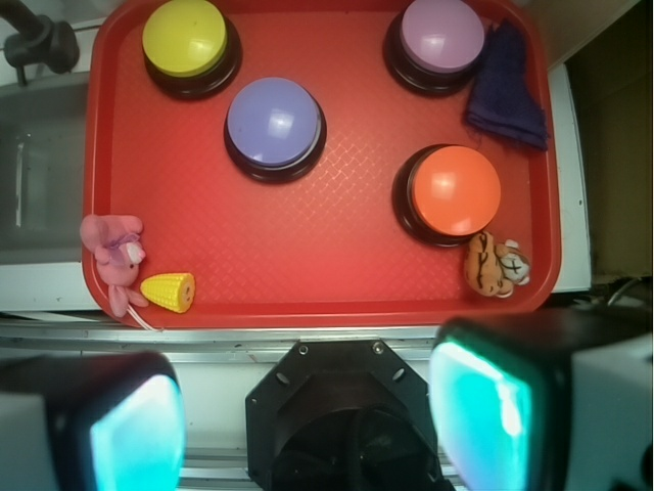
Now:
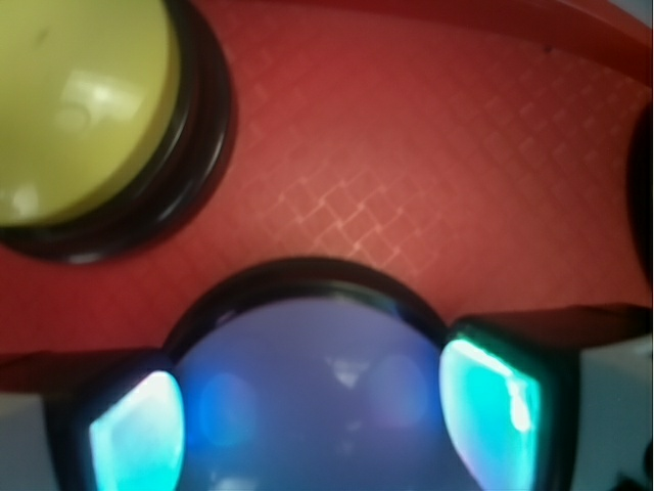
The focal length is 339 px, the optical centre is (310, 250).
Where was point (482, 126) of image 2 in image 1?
[325, 42]
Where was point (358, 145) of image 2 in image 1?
[282, 53]
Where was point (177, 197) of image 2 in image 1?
[227, 71]
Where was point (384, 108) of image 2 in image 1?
[290, 41]
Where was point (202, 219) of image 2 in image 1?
[235, 81]
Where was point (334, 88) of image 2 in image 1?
[273, 37]
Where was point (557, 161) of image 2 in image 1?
[355, 49]
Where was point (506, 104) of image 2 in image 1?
[333, 34]
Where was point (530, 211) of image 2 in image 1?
[347, 66]
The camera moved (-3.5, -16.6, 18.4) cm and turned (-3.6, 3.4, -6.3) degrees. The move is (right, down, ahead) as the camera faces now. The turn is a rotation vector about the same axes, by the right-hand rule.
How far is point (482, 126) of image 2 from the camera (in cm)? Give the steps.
Same point in image 1: (325, 42)
Lens distortion: small
Corrected for the turn = (325, 42) rotated by (3.6, -3.4, 6.3) degrees = (330, 14)
Disparity in x = 330 - 482 = -152 px
Pixels from centre = 330 - 310 = 20 px
Depth = (focal length × move right - pixels from centre × move ahead) / disparity = (339 × (-3.5) - 20 × 18.4) / (-152) = (-1186.5 - 368) / (-152) = -1554.5 / (-152) = 10.2 cm
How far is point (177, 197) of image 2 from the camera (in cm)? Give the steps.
Same point in image 1: (227, 71)
Lens distortion: small
Corrected for the turn = (227, 71) rotated by (3.6, -3.4, 6.3) degrees = (224, 30)
Disparity in y = 30 - 197 = -167 px
Pixels from centre = 30 - 250 = -220 px
Depth = (focal length × move down - pixels from centre × move ahead) / disparity = (339 × (-16.6) - (-220) × 18.4) / (-167) = (-5627.4 - (-4048)) / (-167) = -1579.4 / (-167) = 9.5 cm
